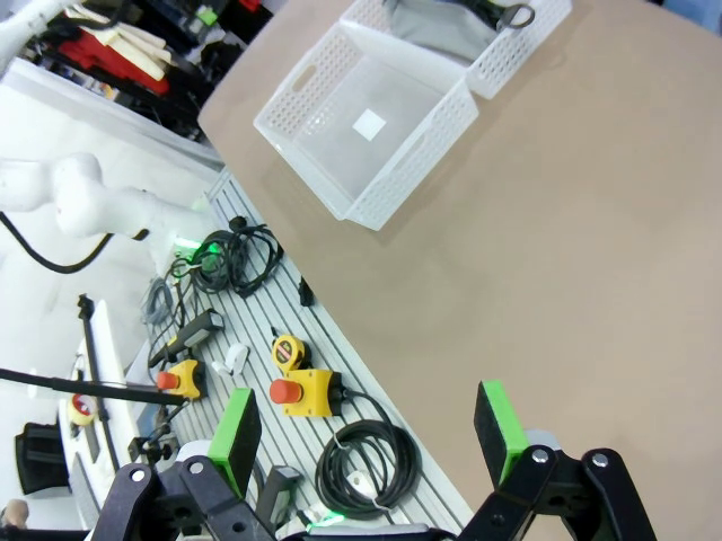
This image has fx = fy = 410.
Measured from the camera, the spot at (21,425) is 155 centimeters away.
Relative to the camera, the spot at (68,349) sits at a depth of 165 centimeters.
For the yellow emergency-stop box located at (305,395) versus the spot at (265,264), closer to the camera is the yellow emergency-stop box located at (305,395).
